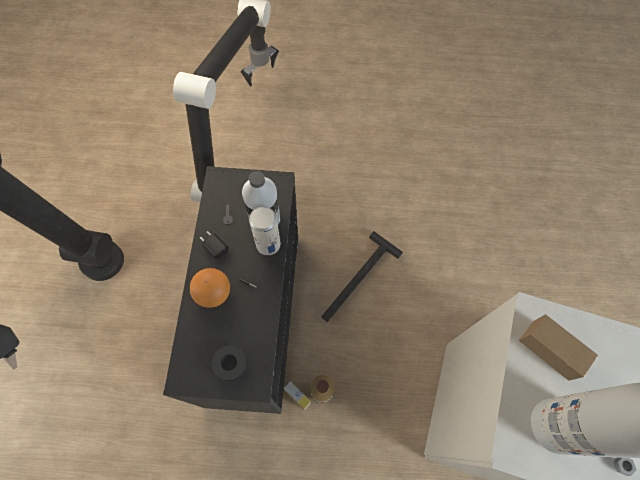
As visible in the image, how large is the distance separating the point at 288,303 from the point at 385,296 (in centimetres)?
28.6

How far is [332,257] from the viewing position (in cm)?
143.4

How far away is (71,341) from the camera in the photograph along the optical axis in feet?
4.330

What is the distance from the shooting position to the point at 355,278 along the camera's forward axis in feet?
4.535

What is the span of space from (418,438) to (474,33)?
147.4cm

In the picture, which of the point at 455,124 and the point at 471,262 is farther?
the point at 455,124

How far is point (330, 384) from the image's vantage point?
1182 mm

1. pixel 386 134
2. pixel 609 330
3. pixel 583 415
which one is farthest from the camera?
pixel 386 134

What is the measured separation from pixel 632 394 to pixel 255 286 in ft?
2.197

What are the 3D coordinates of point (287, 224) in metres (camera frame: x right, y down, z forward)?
(-0.073, -0.035, 1.054)

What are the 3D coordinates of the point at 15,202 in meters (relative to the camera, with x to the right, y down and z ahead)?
(-0.619, -0.076, 0.957)

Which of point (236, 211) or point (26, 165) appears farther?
point (26, 165)

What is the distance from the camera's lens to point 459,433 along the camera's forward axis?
3.202ft

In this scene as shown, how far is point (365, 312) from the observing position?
1.368 m

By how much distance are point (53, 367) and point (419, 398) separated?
3.297 ft

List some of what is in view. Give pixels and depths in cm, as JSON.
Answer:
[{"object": "nut", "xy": [629, 463], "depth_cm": 76.1}, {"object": "box", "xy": [558, 348], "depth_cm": 79.1}]

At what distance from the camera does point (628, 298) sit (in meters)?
1.399

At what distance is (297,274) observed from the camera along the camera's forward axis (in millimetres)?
1410
